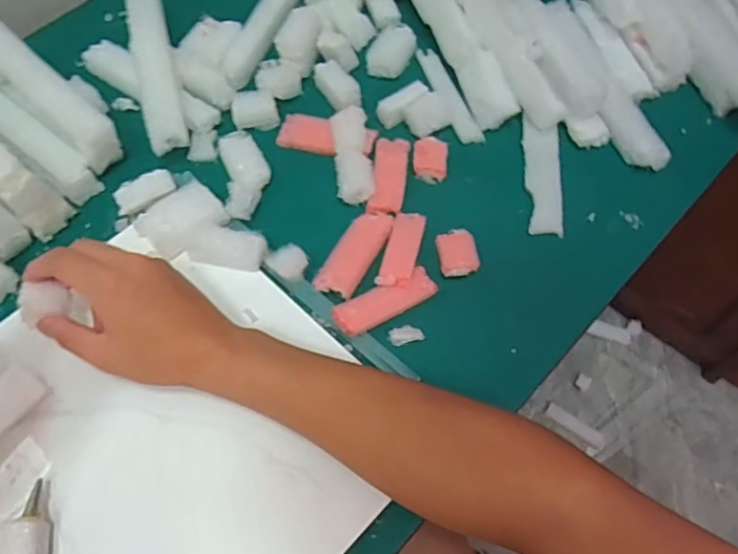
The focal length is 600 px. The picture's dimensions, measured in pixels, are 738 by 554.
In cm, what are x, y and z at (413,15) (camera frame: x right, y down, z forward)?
(4.3, -24.8, 56.7)

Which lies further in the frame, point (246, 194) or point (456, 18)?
point (456, 18)

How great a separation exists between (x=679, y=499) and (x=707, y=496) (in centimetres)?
4.8

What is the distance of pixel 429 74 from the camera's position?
0.550 metres

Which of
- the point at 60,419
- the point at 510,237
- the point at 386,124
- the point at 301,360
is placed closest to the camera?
the point at 301,360

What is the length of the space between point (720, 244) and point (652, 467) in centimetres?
41.8

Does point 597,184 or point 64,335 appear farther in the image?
point 597,184

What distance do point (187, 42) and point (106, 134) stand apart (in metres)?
0.140

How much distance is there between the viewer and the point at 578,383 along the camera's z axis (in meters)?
1.144

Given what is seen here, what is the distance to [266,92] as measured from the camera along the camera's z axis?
529 mm

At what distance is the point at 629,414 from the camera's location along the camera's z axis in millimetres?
1116

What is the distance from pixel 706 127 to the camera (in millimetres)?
506

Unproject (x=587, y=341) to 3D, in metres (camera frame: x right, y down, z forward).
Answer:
(0.432, 0.127, 1.170)

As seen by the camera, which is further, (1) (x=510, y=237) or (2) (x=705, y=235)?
(2) (x=705, y=235)

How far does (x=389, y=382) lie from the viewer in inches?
14.55

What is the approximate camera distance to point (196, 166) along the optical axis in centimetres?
51.6

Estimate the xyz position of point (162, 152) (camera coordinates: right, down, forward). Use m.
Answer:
(-0.170, -0.103, 0.498)

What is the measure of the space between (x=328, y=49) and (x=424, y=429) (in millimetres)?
362

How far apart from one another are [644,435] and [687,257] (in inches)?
13.22

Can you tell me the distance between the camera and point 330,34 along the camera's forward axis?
0.548 metres

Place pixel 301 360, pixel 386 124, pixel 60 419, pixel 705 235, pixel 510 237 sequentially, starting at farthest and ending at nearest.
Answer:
pixel 705 235
pixel 386 124
pixel 510 237
pixel 60 419
pixel 301 360

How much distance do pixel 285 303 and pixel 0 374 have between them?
0.669 ft

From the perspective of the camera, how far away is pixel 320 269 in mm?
460
